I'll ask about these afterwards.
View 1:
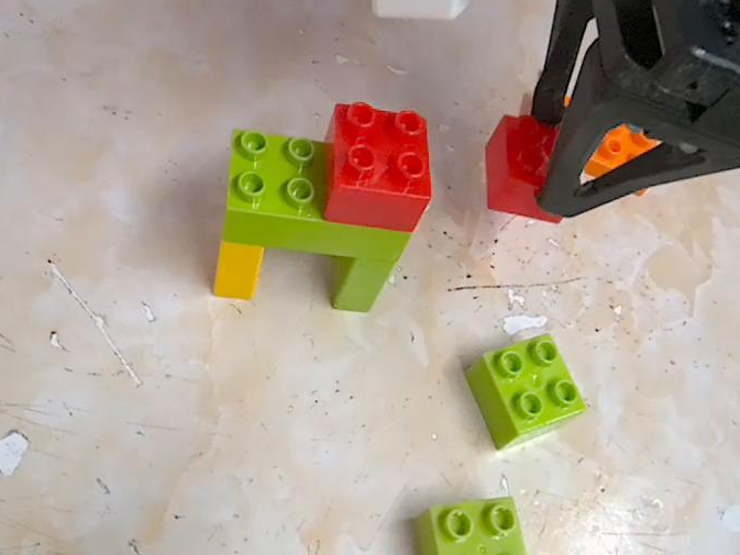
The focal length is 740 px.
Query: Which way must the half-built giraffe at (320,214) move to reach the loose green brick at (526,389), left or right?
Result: right
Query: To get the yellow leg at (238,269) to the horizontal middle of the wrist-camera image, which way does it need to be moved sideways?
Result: right
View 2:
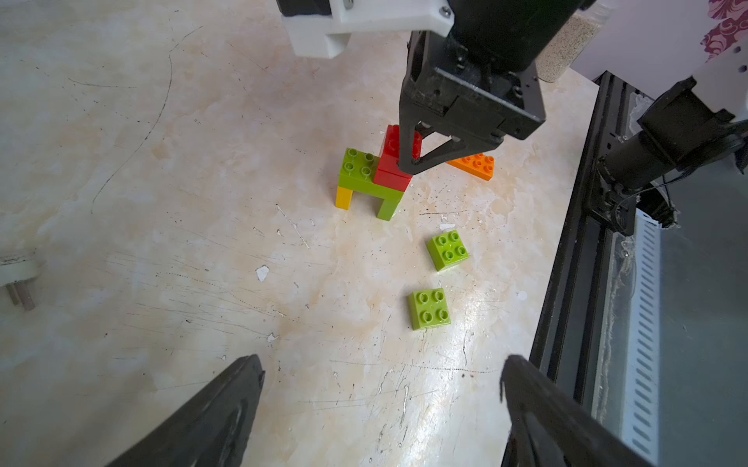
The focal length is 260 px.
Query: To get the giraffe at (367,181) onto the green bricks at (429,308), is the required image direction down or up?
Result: down
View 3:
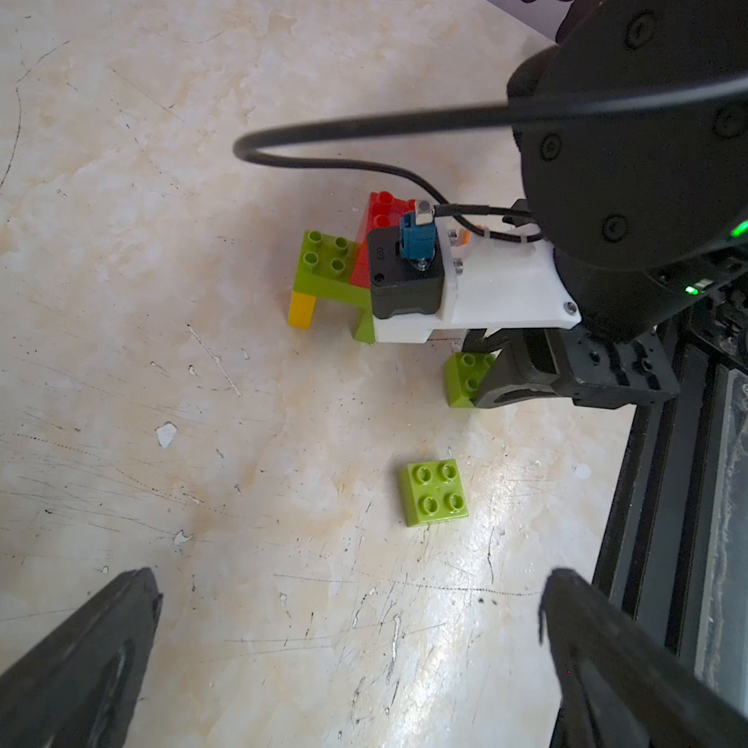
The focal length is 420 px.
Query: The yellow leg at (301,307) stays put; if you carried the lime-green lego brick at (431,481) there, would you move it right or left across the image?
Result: left
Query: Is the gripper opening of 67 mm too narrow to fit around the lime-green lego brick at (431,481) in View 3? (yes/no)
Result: No.
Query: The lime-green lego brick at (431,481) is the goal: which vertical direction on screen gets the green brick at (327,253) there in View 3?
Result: down
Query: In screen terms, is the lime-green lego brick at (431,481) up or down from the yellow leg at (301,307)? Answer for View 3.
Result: down
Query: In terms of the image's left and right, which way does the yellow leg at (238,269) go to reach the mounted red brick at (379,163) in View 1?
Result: right
